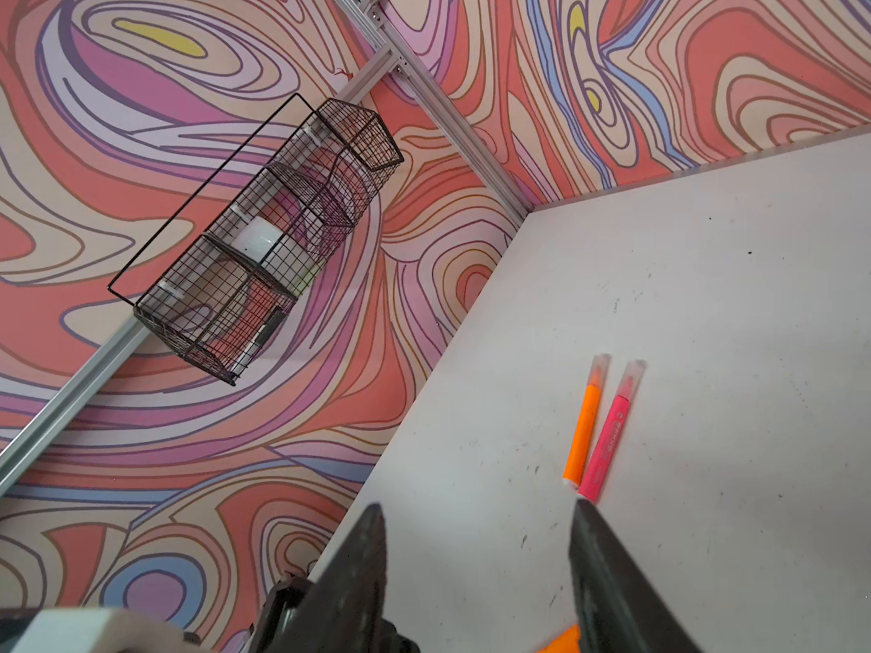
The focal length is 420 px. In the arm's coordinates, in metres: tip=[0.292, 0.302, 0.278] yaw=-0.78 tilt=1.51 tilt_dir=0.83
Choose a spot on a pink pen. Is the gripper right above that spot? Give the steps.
Pink pen: at (612, 430)
Spot straight below the gripper: below the picture
Gap right in the picture ≈ -0.037 m
Gap up in the picture ≈ 0.218 m
Picture right, in the arm's axes = (cos(yaw), sin(yaw)) = (cos(-0.78), sin(-0.78)) = (0.711, -0.703)
Picture up, in the arm's axes = (-sin(yaw), cos(yaw)) = (0.703, 0.711)
Move = gap right · picture right + gap up · picture up = -0.037 · (0.711, -0.703) + 0.218 · (0.703, 0.711) = (0.127, 0.181) m
Target = tip + move = (0.292, 0.302) + (0.127, 0.181) = (0.419, 0.483) m
Distance to move = √(0.127² + 0.181²) = 0.221 m
Lined up (within 0.02 m)? 0.221 ≥ 0.02, so no
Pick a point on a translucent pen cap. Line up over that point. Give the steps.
Translucent pen cap: at (633, 373)
Spot straight below the gripper: below the picture
Gap right in the picture ≈ 0.001 m
Gap up in the picture ≈ 0.265 m
Picture right, in the arm's axes = (cos(yaw), sin(yaw)) = (cos(-0.78), sin(-0.78)) = (0.711, -0.703)
Picture up, in the arm's axes = (-sin(yaw), cos(yaw)) = (0.703, 0.711)
Move = gap right · picture right + gap up · picture up = 0.001 · (0.711, -0.703) + 0.265 · (0.703, 0.711) = (0.187, 0.188) m
Target = tip + move = (0.292, 0.302) + (0.187, 0.188) = (0.479, 0.490) m
Distance to move = √(0.187² + 0.188²) = 0.265 m
Already lined up (within 0.02 m)? 0.265 ≥ 0.02, so no
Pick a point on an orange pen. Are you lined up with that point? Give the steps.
Orange pen: at (575, 466)
Spot straight below the gripper: below the picture
Gap right in the picture ≈ -0.083 m
Gap up in the picture ≈ 0.205 m
Picture right, in the arm's axes = (cos(yaw), sin(yaw)) = (cos(-0.78), sin(-0.78)) = (0.711, -0.703)
Picture up, in the arm's axes = (-sin(yaw), cos(yaw)) = (0.703, 0.711)
Move = gap right · picture right + gap up · picture up = -0.083 · (0.711, -0.703) + 0.205 · (0.703, 0.711) = (0.085, 0.204) m
Target = tip + move = (0.292, 0.302) + (0.085, 0.204) = (0.377, 0.506) m
Distance to move = √(0.085² + 0.204²) = 0.221 m
Lined up (within 0.02 m)? 0.221 ≥ 0.02, so no
